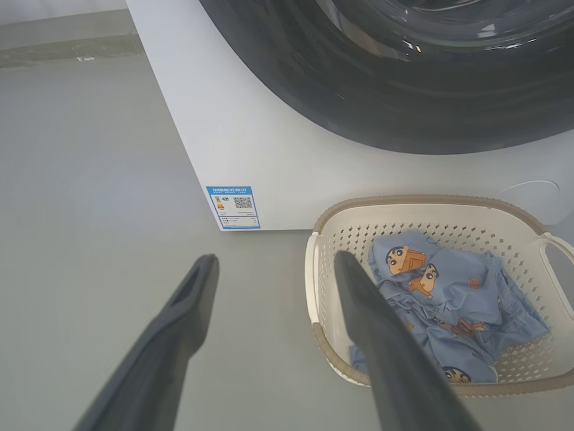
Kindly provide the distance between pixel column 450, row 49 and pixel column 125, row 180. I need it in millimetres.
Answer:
around 607mm
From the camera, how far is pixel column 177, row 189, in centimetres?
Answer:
around 59.5cm
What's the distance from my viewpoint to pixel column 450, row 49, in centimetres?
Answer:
around 25.6cm
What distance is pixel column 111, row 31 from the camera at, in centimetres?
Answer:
around 85.6cm
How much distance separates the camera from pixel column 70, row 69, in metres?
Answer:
around 0.892m
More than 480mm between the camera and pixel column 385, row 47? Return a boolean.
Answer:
false
